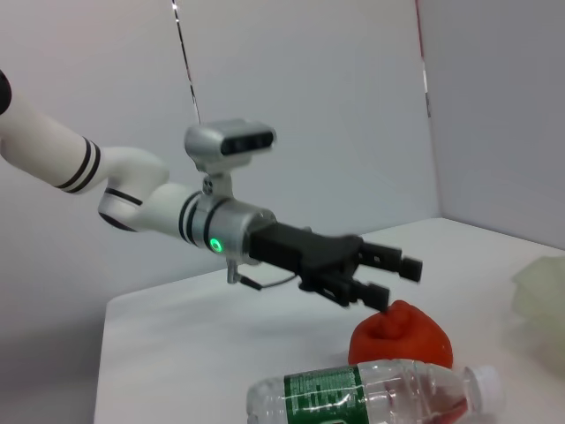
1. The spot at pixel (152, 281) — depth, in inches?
~33.7 inches
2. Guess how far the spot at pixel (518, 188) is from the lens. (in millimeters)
~760 millimeters
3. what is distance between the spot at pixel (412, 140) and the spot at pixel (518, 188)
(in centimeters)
~22.6 centimeters
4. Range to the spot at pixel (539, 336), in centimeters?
~50.3 centimeters
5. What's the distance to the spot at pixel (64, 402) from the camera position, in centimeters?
~83.9 centimeters
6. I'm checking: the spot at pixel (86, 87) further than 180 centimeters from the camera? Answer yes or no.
no
